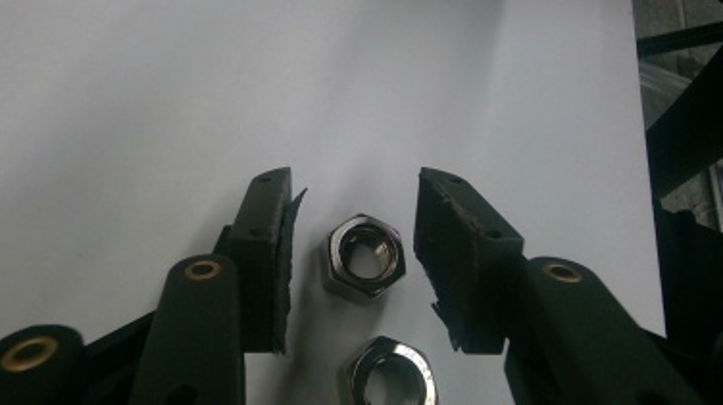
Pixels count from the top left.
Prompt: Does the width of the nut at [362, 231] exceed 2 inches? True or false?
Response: false

